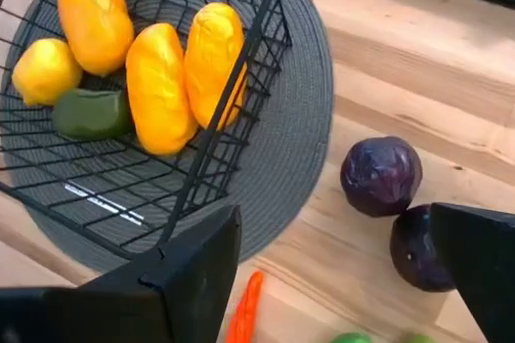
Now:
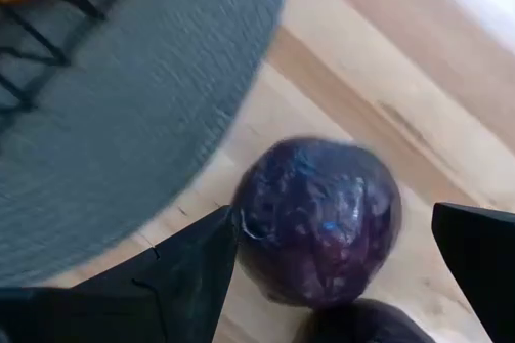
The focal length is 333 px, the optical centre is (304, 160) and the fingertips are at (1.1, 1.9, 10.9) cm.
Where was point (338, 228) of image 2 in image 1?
[387, 167]
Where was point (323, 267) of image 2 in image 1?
[388, 185]
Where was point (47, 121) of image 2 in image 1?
[244, 173]
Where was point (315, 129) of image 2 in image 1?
[367, 136]
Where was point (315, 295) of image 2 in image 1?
[388, 198]
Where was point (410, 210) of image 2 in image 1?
[428, 160]
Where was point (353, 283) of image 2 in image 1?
[404, 185]
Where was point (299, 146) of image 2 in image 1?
[362, 143]
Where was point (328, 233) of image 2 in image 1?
[385, 170]
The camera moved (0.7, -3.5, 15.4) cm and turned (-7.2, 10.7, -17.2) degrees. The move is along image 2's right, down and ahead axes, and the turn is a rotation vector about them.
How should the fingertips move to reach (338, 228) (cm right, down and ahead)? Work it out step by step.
Same point in image 1: (387, 167)
Lens distortion: small
Corrected for the turn = (387, 167) rotated by (7.2, -10.7, 17.2) degrees = (325, 140)
Parallax in y = 140 − 228 = -88 px
Pixels from centre = 140 − 160 = -20 px
Depth = (focal length × move down − pixels from centre × move ahead) ÷ parallax = (333 × (-3.5) − (-20) × 15.4) ÷ (-88) = (-1165.5 − (-308)) ÷ (-88) = -857.5 ÷ (-88) = 9.7 cm
Right of the camera = (x − centre x) × depth ÷ focal length = (338 − 304) × 9.7 ÷ 333 = 1.0 cm
Down from the camera = (y − centre y) × depth ÷ focal length = (228 − 160) × 9.7 ÷ 333 = 2.0 cm
From the fingertips = (right, down, depth) − fingertips = (1.0, 2.0, 9.7) − (1.1, 1.9, 10.9) = (-0.1, 0.1, -1.2) cm
Would the fingertips close on that exact spot? yes
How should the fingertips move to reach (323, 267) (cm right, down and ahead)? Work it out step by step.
Same point in image 1: (388, 185)
Lens distortion: small
Corrected for the turn = (388, 185) rotated by (7.2, -10.7, 17.2) degrees = (320, 157)
Parallax in y = 157 − 267 = -110 px
Pixels from centre = 157 − 160 = -3 px
Depth = (focal length × move down − pixels from centre × move ahead) ÷ parallax = (333 × (-3.5) − (-3) × 15.4) ÷ (-110) = (-1165.5 − (-46.2)) ÷ (-110) = -1119.3 ÷ (-110) = 10.2 cm
Right of the camera = (x − centre x) × depth ÷ focal length = (323 − 304) × 10.2 ÷ 333 = 0.6 cm
Down from the camera = (y − centre y) × depth ÷ focal length = (267 − 160) × 10.2 ÷ 333 = 3.3 cm
From the fingertips = (right, down, depth) − fingertips = (0.6, 3.3, 10.2) − (1.1, 1.9, 10.9) = (-0.5, 1.4, -0.7) cm
Would the fingertips close on that exact spot? maybe
